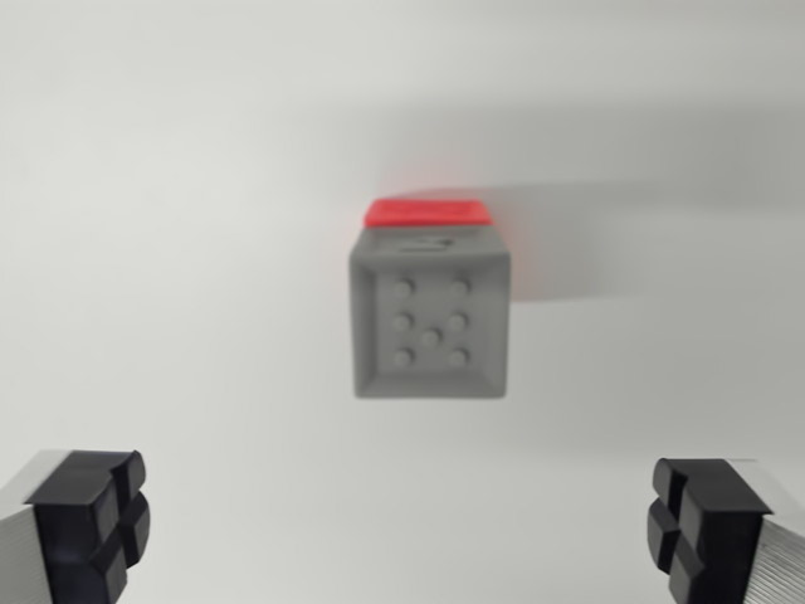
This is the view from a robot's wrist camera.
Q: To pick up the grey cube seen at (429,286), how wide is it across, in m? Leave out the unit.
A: 0.054
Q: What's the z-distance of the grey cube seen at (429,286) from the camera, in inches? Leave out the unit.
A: 8.7
